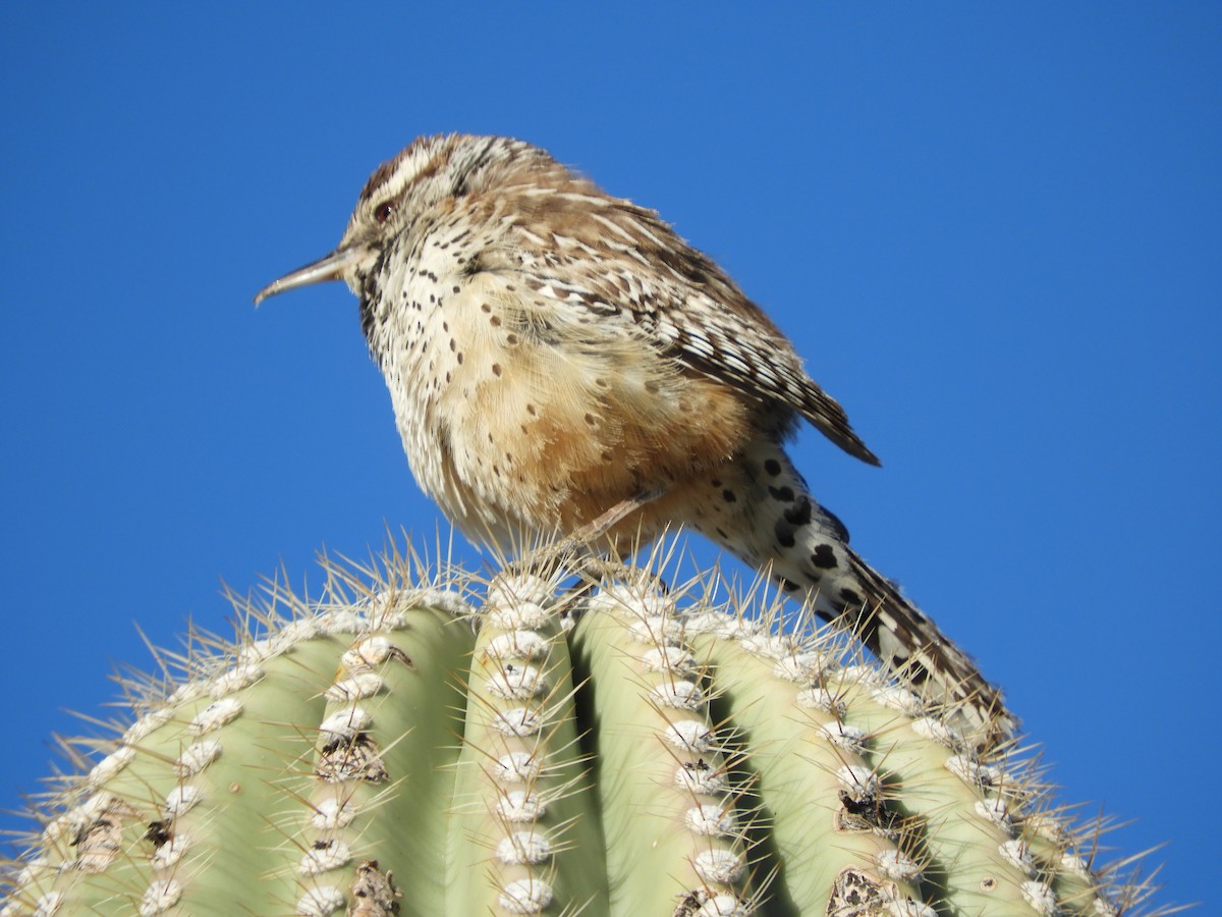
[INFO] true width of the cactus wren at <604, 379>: 2.8 in.
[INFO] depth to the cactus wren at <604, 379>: 13.5 in.
